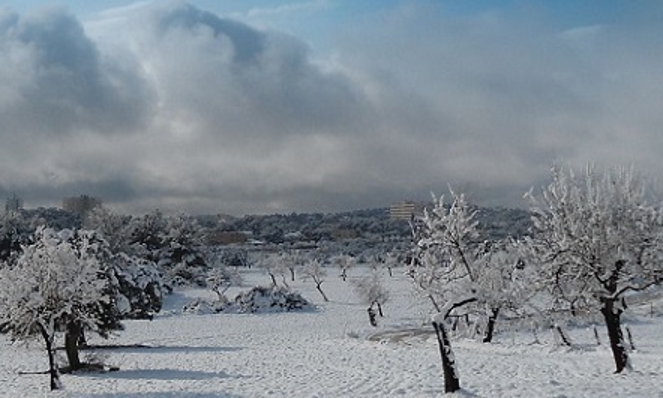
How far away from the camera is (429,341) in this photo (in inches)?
1564

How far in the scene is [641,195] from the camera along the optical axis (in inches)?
887

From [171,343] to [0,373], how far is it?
15.7 meters

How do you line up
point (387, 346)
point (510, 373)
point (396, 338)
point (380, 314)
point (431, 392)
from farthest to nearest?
point (380, 314), point (396, 338), point (387, 346), point (510, 373), point (431, 392)

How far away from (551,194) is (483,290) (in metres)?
4.46

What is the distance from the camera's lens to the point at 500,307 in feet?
76.7

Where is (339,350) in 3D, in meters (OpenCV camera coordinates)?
(0.39, 7.32, 35.59)

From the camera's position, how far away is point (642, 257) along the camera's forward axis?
22222 millimetres

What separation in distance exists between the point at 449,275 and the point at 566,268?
424 centimetres

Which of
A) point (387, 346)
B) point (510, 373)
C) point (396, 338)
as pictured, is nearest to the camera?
point (510, 373)

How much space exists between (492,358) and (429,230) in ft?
30.7

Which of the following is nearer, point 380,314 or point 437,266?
point 437,266

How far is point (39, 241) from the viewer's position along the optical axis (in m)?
28.8

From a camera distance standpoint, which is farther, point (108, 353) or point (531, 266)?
point (108, 353)

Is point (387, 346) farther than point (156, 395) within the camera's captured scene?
Yes

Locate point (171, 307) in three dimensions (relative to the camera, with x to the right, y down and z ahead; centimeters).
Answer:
(-1699, 1148, 7764)

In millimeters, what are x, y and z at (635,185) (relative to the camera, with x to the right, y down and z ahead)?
(9441, -421, 22918)

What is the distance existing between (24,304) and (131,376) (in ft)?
15.9

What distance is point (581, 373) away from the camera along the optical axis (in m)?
23.3

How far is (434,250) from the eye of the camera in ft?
72.3

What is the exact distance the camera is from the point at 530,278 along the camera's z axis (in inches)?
963

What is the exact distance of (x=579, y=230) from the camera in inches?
880

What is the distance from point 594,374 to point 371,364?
351 inches
